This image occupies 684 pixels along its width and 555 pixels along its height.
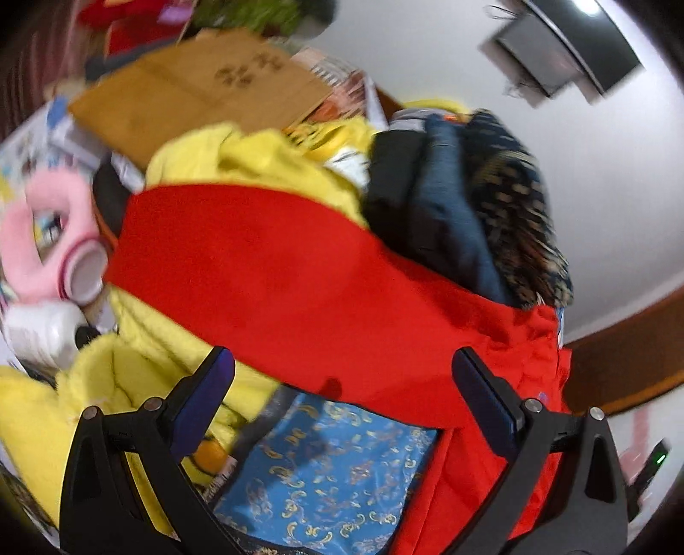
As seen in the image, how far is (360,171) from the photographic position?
262mm

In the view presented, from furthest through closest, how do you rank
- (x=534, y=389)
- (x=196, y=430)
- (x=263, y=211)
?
(x=534, y=389) → (x=263, y=211) → (x=196, y=430)

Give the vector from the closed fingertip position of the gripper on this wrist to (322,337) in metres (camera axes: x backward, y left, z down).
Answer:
(-0.052, 0.013, 0.009)

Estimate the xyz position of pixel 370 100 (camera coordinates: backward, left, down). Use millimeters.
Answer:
(-665, -89, -537)

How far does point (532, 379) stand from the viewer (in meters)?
0.308

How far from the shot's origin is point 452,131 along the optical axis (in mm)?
256

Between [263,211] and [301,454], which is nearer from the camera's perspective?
[301,454]

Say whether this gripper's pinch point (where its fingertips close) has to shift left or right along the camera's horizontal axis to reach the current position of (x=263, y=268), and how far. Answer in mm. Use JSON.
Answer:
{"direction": "left", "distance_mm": 54}

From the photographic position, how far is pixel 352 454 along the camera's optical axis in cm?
17.1

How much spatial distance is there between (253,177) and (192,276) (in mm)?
130

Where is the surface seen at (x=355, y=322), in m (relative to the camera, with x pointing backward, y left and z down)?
(-0.201, -0.011, 0.036)

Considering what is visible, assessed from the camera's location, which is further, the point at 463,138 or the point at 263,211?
the point at 463,138

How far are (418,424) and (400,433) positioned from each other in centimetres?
1.8

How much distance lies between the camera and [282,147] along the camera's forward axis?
25.4 centimetres

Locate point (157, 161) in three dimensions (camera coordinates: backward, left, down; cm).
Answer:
(-20.8, 19.6, -12.2)

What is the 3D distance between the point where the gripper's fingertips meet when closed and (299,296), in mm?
64

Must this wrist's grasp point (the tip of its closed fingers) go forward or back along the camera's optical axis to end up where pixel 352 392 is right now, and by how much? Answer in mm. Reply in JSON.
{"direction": "forward", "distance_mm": 50}

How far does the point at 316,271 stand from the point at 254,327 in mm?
64

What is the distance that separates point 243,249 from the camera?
0.177 m

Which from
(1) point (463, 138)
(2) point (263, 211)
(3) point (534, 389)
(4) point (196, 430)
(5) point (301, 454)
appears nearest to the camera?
(4) point (196, 430)

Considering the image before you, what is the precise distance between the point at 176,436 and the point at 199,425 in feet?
0.048

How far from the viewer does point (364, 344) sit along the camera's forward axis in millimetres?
197

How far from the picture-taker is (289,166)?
0.246 metres

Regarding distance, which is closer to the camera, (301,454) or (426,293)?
(301,454)

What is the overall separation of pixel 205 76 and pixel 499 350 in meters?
0.620

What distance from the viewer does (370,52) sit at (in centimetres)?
96.1

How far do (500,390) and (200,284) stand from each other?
177 millimetres
